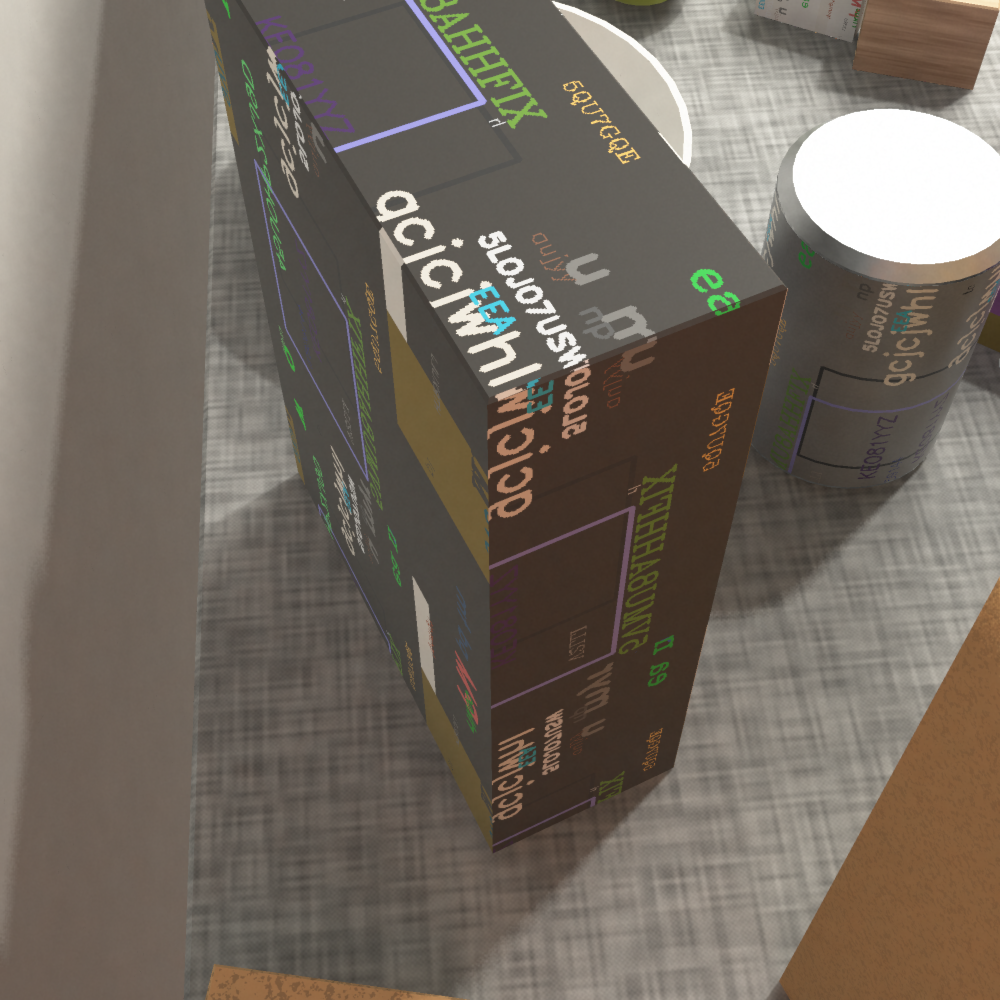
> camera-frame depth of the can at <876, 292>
0.417 m
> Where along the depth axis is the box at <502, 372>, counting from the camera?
0.252 m
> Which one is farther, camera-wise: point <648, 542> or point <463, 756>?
Point <463, 756>
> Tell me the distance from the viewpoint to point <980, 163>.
0.433 m
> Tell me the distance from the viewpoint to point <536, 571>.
0.303 m
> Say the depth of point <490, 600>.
0.304 m
